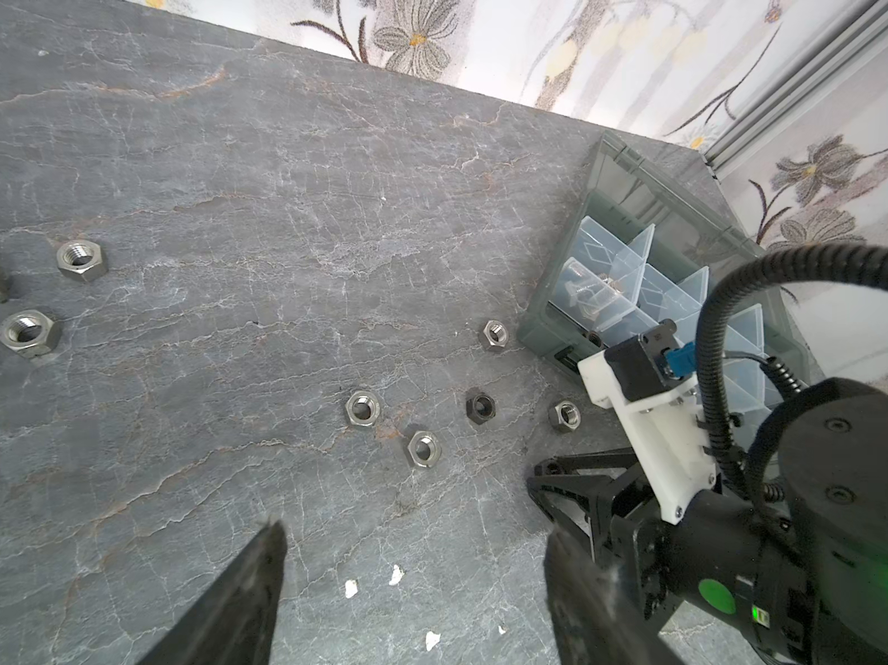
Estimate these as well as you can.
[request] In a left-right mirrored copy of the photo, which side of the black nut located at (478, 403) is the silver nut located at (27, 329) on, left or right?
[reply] right
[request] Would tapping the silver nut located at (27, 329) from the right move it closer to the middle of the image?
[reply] no
